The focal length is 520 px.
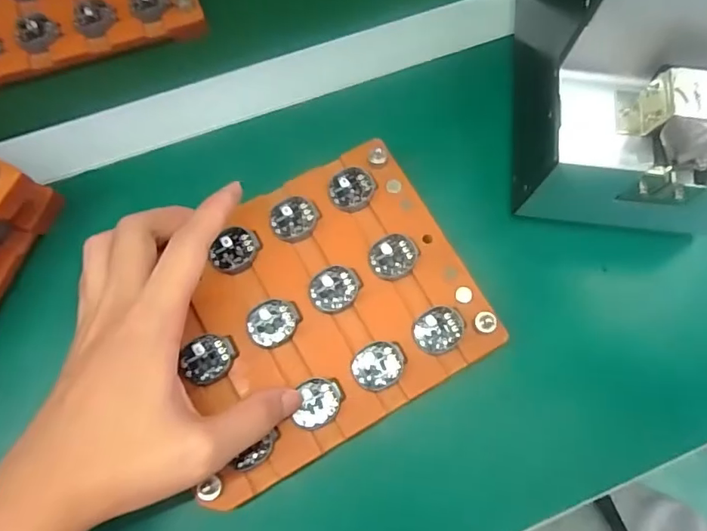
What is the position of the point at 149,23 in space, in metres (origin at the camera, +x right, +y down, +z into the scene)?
(-0.146, -0.173, 0.369)

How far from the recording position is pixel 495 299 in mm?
423

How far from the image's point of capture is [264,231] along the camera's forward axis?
0.306 meters

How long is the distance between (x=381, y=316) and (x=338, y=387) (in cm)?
4.6

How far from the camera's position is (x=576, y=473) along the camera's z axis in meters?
0.411

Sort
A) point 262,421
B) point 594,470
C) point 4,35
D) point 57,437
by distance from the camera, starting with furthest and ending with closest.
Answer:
1. point 594,470
2. point 4,35
3. point 262,421
4. point 57,437

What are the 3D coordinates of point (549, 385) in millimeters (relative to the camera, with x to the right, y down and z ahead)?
(160, 98, 422)

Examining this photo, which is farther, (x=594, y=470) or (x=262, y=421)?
(x=594, y=470)

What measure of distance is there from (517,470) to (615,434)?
8.2 cm

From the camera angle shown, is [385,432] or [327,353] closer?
[327,353]

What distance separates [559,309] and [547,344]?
3.1cm

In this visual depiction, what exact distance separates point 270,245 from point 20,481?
6.29 inches

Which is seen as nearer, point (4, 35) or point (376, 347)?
point (376, 347)

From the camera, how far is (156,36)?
37.0cm

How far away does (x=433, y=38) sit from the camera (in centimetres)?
35.2

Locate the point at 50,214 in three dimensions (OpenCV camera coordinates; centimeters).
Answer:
(-18.5, -3.2, 32.0)

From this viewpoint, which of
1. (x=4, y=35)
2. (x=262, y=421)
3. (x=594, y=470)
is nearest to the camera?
(x=262, y=421)

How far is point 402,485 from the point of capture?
1.346ft

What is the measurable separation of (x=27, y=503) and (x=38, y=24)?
0.314 metres

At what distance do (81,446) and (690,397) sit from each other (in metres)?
0.395

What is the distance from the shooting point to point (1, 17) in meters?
0.364

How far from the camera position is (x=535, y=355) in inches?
16.62

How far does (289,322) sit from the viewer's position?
0.950 feet
